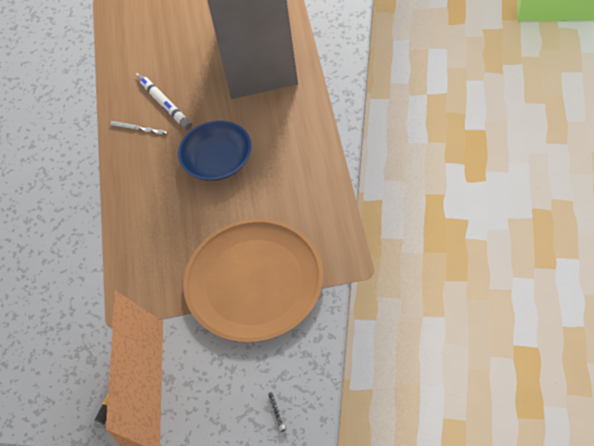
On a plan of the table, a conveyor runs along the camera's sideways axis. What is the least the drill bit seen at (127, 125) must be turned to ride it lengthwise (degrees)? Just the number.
17

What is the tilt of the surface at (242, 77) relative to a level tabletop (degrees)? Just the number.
90

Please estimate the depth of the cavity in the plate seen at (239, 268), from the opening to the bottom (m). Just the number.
0.008

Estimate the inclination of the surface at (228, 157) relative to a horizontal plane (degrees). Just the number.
0

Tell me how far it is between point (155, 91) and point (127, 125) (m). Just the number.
0.055

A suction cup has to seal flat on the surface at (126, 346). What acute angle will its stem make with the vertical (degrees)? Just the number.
68

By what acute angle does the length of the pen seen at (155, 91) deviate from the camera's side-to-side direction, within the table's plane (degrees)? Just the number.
52

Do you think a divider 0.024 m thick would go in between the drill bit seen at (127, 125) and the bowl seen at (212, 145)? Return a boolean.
True

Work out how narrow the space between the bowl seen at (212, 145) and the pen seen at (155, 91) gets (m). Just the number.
0.021

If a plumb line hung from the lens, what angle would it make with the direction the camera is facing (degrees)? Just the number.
34

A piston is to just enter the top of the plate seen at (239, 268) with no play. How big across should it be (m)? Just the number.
0.132

